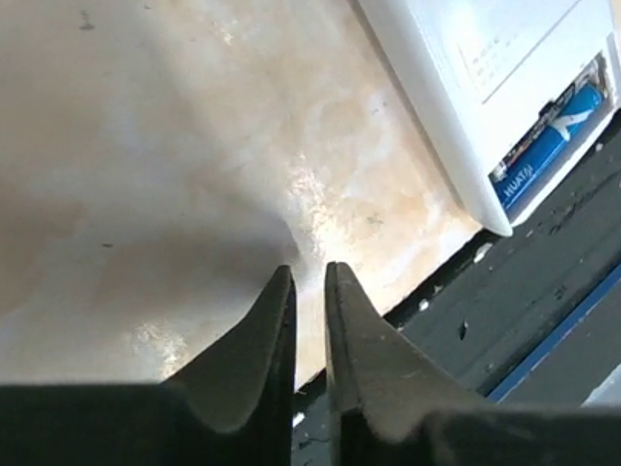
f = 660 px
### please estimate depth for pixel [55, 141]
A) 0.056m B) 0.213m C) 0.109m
C)

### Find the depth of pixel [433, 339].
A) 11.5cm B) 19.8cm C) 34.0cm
B)

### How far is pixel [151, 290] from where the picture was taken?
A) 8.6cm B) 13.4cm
B)

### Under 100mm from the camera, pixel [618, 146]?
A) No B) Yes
A)

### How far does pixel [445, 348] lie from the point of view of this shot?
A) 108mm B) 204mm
B)

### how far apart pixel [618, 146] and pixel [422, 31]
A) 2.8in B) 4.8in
B)

